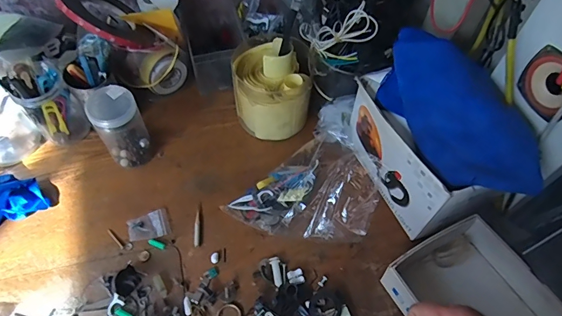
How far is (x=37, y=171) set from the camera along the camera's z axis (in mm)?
605

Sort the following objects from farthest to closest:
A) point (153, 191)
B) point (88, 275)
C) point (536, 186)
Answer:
point (153, 191) > point (88, 275) > point (536, 186)

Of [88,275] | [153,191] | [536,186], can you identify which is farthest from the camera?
[153,191]

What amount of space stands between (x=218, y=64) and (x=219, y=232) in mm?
295

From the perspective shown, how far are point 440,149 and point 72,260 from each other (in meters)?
0.50

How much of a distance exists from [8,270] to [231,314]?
30.5 cm

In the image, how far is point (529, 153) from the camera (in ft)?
1.44

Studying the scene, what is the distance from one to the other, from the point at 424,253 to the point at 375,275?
2.96 inches

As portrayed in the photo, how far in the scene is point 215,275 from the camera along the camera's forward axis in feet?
1.73

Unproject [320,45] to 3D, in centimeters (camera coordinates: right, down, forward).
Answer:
(5.8, -16.4, 56.6)

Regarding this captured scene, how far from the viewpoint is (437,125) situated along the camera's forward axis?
18.38 inches

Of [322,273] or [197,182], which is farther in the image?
[197,182]

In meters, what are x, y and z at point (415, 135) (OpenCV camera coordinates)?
(0.166, -0.028, 0.480)

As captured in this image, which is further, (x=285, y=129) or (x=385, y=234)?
(x=285, y=129)

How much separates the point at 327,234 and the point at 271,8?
1.453ft

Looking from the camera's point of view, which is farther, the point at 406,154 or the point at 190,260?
the point at 190,260

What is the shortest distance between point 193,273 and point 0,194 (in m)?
0.29

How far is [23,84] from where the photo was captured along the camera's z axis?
54.7cm

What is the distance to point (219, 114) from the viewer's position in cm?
67.4

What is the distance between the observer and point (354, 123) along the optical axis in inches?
23.46

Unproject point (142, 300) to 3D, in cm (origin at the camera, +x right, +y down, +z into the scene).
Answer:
(-18.0, 18.5, 50.5)

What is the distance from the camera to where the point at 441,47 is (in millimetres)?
480

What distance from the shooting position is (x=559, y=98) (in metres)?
0.45
